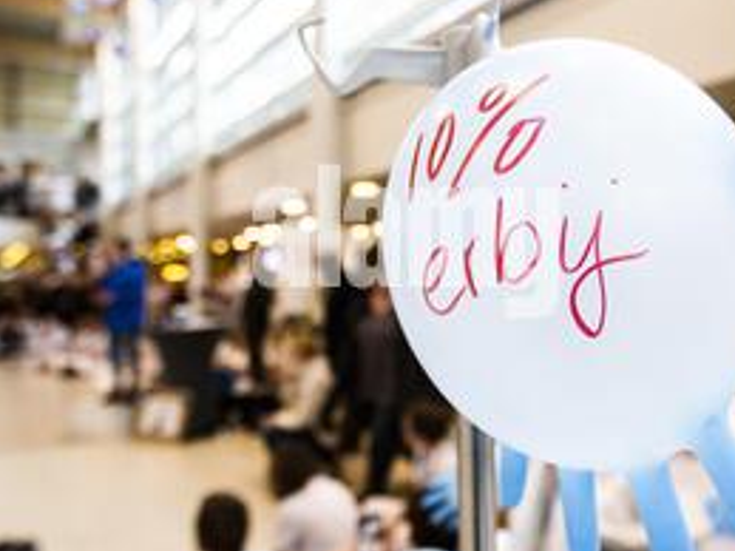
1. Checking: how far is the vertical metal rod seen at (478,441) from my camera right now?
48.5 centimetres
